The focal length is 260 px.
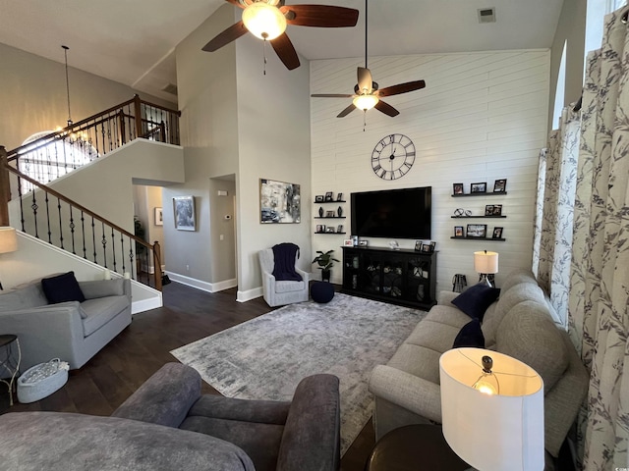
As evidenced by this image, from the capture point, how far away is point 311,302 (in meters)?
4.62

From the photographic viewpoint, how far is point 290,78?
554 centimetres

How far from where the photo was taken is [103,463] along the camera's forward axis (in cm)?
55

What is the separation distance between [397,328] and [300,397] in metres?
2.64

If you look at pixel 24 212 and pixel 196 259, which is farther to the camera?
pixel 196 259

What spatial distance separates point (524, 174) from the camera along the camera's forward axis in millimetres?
3930

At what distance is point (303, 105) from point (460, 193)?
379 cm

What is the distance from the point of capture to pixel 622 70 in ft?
3.35

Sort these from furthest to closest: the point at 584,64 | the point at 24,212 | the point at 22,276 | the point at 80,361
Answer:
the point at 24,212 → the point at 22,276 → the point at 80,361 → the point at 584,64

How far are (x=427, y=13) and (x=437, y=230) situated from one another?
125 inches

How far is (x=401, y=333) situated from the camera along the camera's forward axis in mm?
3404

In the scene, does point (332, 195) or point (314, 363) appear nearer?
point (314, 363)

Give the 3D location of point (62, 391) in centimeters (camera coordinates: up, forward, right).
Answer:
(-138, 233, -223)

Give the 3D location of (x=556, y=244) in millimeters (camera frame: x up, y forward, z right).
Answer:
(-79, 2227, 2051)

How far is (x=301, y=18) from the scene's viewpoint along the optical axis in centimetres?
225

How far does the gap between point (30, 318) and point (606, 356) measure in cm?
400

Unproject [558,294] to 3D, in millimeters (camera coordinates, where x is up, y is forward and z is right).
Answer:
(-507, 2242, 2082)

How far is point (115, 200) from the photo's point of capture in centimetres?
485

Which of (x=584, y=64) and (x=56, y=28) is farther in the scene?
(x=56, y=28)

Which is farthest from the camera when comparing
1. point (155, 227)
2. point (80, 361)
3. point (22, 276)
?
point (155, 227)

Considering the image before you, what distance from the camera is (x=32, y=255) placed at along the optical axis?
337 centimetres

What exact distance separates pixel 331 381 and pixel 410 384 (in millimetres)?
494

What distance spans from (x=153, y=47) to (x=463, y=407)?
7825mm
